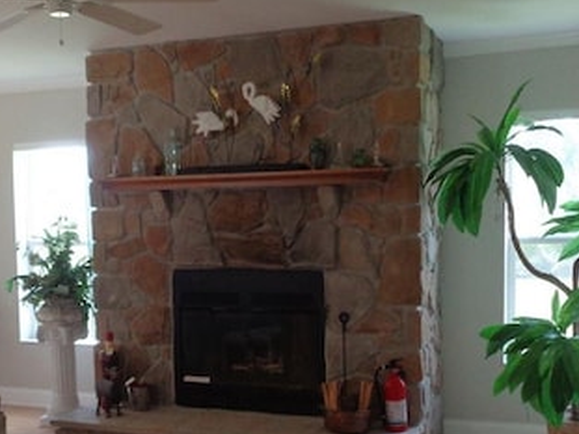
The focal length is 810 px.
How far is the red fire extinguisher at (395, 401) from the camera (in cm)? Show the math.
Edges: (396, 362), (398, 431)
Actual span ≈ 37.2 cm
Apparent span = √((398 - 396)² + (431 - 362)²) = 69 px
Distance from the camera = focal length × actual span / apparent span = 810 × 37.2 / 69 = 436.7 cm
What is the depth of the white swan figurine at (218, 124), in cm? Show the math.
Edges: (192, 126), (238, 115)
Actual span ≈ 27.5 cm
Apparent span = √((238 - 192)² + (126 - 115)²) = 47 px
Distance from the camera = focal length × actual span / apparent span = 810 × 27.5 / 47 = 473.9 cm
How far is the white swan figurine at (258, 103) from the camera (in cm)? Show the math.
Edges: (242, 84), (278, 119)
Actual span ≈ 28.3 cm
Apparent span = √((278 - 242)² + (119 - 84)²) = 50 px
Distance from the camera = focal length × actual span / apparent span = 810 × 28.3 / 50 = 458.5 cm
